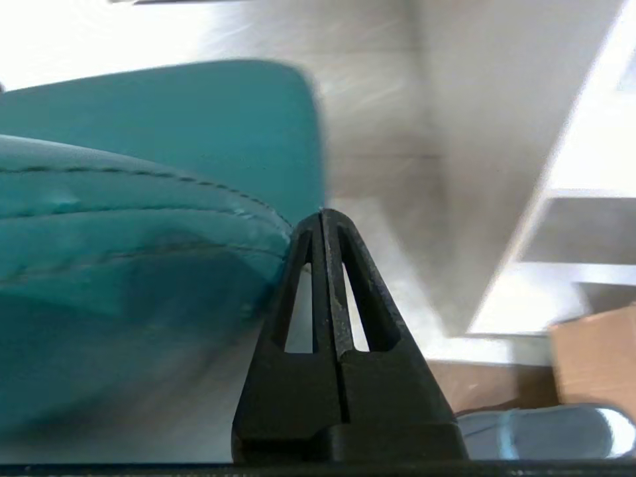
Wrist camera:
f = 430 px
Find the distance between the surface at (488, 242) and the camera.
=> 28.5 in.
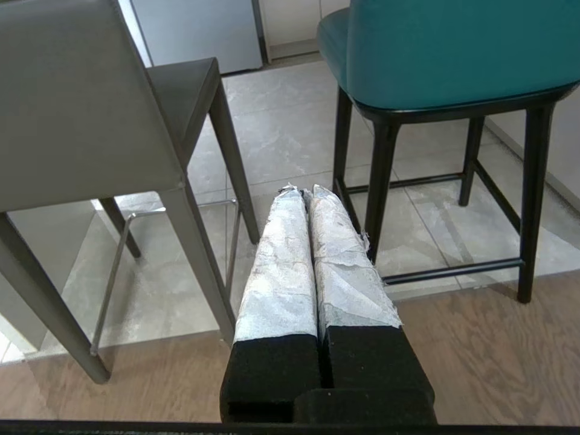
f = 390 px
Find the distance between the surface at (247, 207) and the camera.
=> 44.7 in.
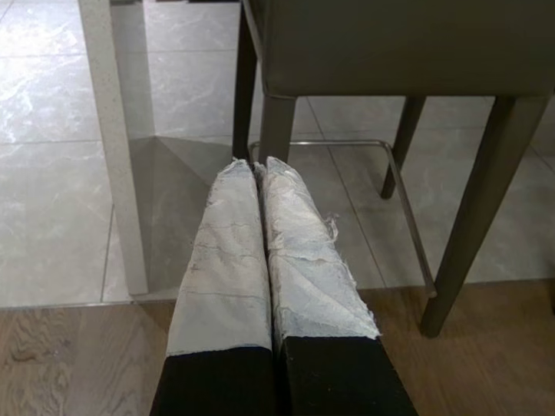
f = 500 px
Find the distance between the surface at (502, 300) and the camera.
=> 45.4 in.
